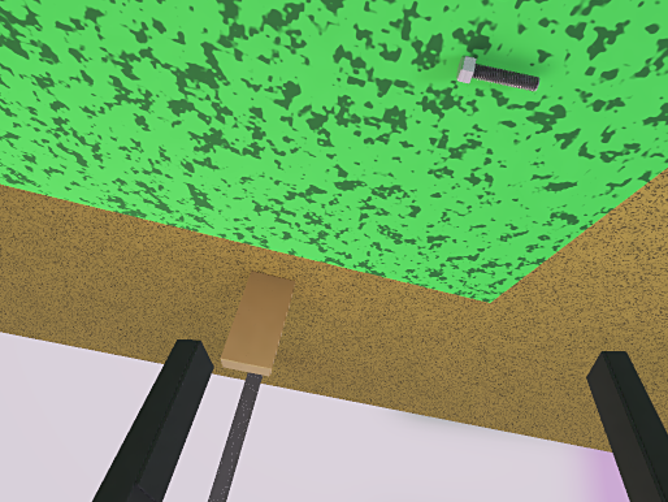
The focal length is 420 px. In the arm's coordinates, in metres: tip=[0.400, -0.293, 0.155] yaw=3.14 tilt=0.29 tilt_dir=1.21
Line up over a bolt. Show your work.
Bolt: at (494, 74)
Where the gripper would land: (435, 31)
Gap right in the image ≈ 0.031 m
Gap up in the image ≈ -0.017 m
Image right, in the arm's axes = (cos(yaw), sin(yaw)) = (cos(3.14), sin(3.14)) = (-1.000, 0.002)
Image up, in the arm's axes = (-sin(yaw), cos(yaw)) = (-0.002, -1.000)
Move = gap right × image right + gap up × image up = 0.031 × (-1.000, 0.002) + (-0.017) × (-0.002, -1.000) = (-0.031, 0.017) m
Target = tip + move = (0.400, -0.293) + (-0.031, 0.017) = (0.369, -0.276) m
Length of the move = √((-0.031)² + 0.017²) = 0.035 m
Lined up before the move (within 0.02 m)? 0.035 ≥ 0.02, so no
